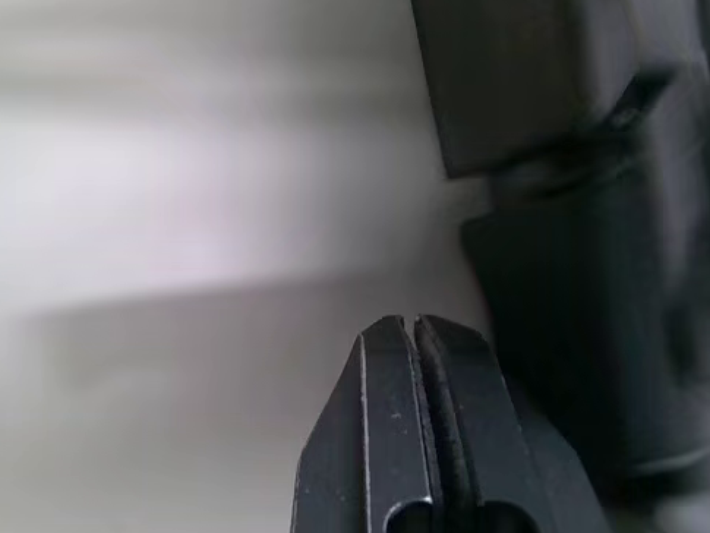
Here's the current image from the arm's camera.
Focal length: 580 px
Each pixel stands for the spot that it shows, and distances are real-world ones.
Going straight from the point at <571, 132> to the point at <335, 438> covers 1.7 inches.
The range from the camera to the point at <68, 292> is 3.8 inches.
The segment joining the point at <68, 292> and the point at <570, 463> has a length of 3.2 inches.
